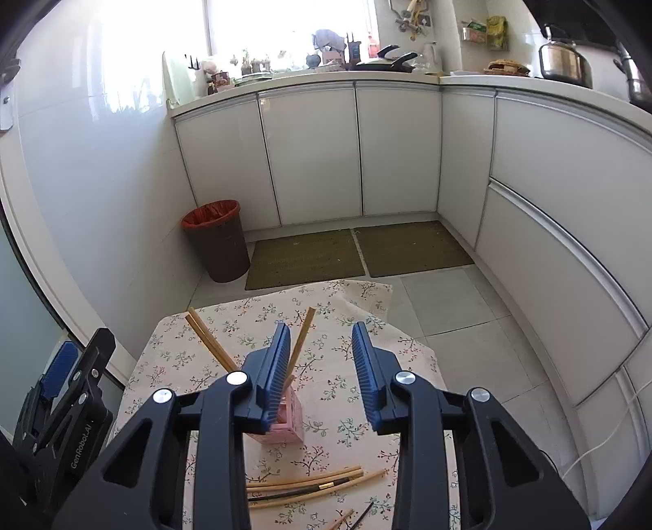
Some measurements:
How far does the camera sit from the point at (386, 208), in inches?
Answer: 47.1 inches
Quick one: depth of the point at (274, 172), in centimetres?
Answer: 105.2 centimetres
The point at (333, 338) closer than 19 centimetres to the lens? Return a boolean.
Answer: False
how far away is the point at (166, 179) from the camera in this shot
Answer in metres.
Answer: 0.837 metres
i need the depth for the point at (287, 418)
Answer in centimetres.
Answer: 25.7 centimetres
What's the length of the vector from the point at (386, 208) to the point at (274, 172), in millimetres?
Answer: 565 millimetres
